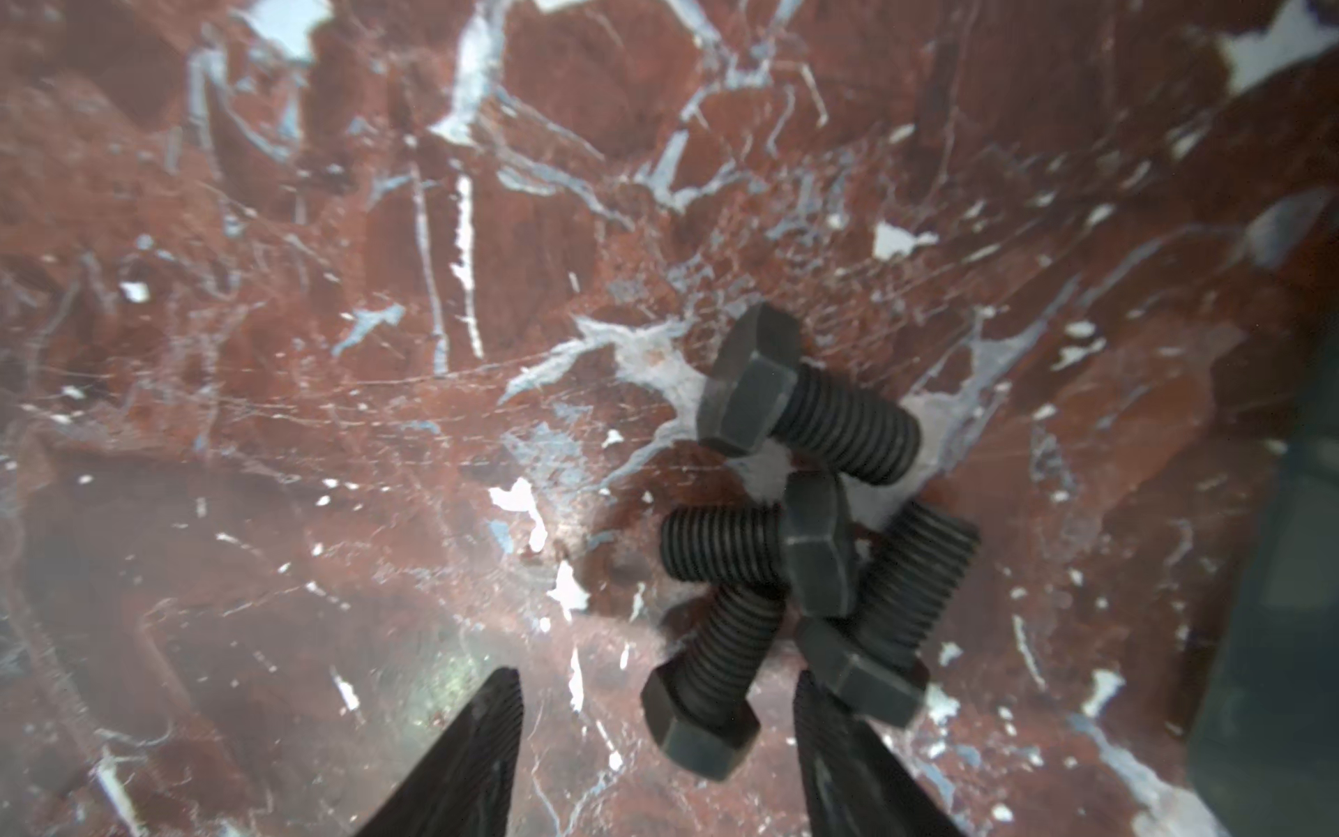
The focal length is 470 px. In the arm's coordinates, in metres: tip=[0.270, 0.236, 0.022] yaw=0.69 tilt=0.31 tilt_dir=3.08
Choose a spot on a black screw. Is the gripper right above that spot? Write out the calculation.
Black screw: pixel (699, 713)
Spot straight below the gripper: (657, 688)
Error right in the picture ≈ 0.009 m
Error up in the picture ≈ -0.001 m
Picture right, in the arm's axes = (cos(yaw), sin(yaw)) = (cos(0.69), sin(0.69)) = (0.771, 0.637)
Picture up, in the arm's axes = (-sin(yaw), cos(yaw)) = (-0.637, 0.771)
Move = error right × picture right + error up × picture up = 0.009 × (0.771, 0.637) + (-0.001) × (-0.637, 0.771) = (0.008, 0.005) m
New position = tip + move = (0.270, 0.236) + (0.008, 0.005) = (0.278, 0.241) m
Distance to move = √(0.008² + 0.005²) = 0.009 m
Lined up (within 0.02 m)? 0.009 < 0.02, so yes
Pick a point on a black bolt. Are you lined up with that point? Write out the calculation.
Black bolt: pixel (783, 545)
Spot straight below the gripper: (657, 688)
Error right in the picture ≈ 0.021 m
Error up in the picture ≈ 0.035 m
Picture right, in the arm's axes = (cos(yaw), sin(yaw)) = (cos(0.69), sin(0.69)) = (0.771, 0.637)
Picture up, in the arm's axes = (-sin(yaw), cos(yaw)) = (-0.637, 0.771)
Move = error right × picture right + error up × picture up = 0.021 × (0.771, 0.637) + 0.035 × (-0.637, 0.771) = (-0.006, 0.040) m
New position = tip + move = (0.270, 0.236) + (-0.006, 0.040) = (0.264, 0.276) m
Distance to move = √((-0.006)² + 0.040²) = 0.040 m
Lined up (within 0.02 m)? 0.040 ≥ 0.02, so no
